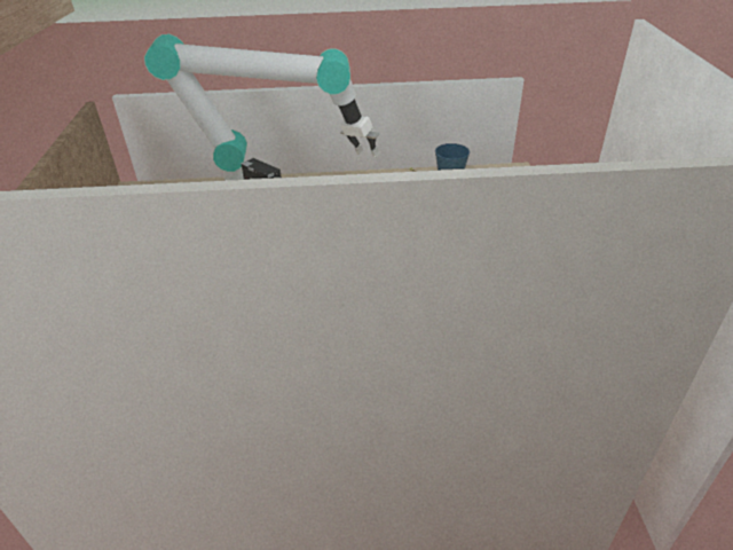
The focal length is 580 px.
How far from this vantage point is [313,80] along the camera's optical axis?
1280 millimetres

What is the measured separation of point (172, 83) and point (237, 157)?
0.711 ft

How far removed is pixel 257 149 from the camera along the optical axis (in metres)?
1.746

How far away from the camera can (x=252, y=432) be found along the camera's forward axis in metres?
0.926

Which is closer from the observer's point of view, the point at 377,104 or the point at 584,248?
the point at 584,248

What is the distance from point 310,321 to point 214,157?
2.493ft

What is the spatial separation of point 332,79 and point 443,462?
0.819 meters

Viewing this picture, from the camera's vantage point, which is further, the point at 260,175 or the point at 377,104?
the point at 377,104

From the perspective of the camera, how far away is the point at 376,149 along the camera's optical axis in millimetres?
1425

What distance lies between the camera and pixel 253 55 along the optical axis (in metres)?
1.258

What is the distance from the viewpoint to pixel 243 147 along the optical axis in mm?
1413

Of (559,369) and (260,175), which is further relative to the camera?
(260,175)

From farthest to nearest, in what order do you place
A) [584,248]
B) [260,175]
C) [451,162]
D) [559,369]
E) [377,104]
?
[377,104], [451,162], [260,175], [559,369], [584,248]

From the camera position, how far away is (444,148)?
1.552 meters

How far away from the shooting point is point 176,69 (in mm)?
1256

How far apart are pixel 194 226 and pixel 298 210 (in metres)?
0.124

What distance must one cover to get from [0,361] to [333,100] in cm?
85.2

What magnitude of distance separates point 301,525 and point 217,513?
0.163 m

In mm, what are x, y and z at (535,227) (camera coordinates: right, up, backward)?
(205, 58, -704)

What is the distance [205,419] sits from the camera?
900 mm

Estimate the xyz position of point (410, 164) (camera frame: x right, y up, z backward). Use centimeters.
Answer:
(13.8, 34.5, -180.7)

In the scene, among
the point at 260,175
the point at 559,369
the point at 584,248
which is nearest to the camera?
the point at 584,248

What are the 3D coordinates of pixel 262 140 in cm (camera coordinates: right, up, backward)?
(-30.9, 40.2, -172.8)
